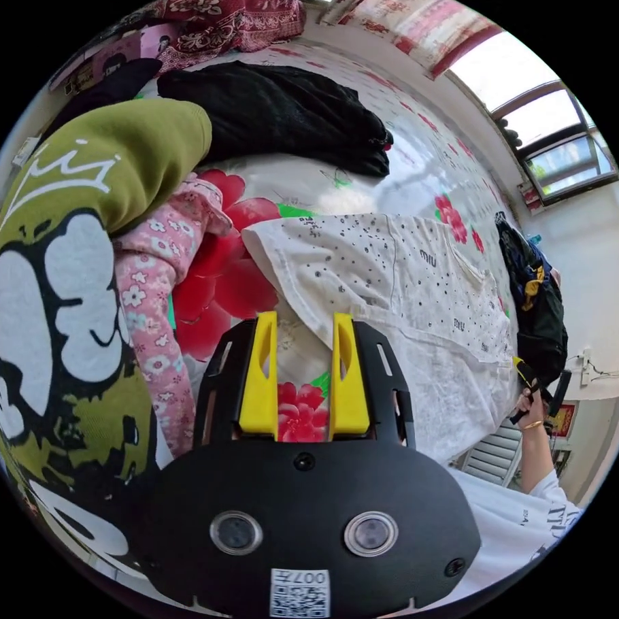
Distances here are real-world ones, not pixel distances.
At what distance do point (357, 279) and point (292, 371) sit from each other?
0.153 metres

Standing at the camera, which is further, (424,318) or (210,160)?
(424,318)

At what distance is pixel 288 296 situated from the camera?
221mm

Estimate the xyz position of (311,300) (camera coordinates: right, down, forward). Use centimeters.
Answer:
(0.2, -1.1, 23.6)

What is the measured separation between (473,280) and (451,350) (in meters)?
0.258

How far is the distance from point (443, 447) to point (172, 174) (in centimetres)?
59.8

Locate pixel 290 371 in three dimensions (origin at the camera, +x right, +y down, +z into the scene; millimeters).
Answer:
(-23, 73, 218)

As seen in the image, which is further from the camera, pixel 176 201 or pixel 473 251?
pixel 473 251

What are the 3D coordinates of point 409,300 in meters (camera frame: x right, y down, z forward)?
(0.173, -0.016, 0.303)

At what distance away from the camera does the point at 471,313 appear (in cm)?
39.1

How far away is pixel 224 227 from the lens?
0.620 ft

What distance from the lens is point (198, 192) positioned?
0.467ft

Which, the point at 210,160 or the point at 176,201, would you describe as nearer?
the point at 176,201

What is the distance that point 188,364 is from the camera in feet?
0.588

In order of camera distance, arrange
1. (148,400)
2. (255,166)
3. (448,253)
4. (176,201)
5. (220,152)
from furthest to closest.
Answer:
(448,253) > (255,166) > (220,152) > (176,201) > (148,400)

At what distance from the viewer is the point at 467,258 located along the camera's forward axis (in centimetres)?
43.4

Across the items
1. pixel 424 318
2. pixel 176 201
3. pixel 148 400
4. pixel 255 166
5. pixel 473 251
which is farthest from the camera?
pixel 473 251

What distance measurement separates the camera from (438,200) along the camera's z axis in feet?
1.396

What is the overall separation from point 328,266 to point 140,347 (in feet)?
0.732

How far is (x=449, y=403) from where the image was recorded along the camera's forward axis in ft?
1.030

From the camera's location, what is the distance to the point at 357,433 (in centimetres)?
6.1

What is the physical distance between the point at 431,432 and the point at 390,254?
355 millimetres

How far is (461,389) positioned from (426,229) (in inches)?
14.65
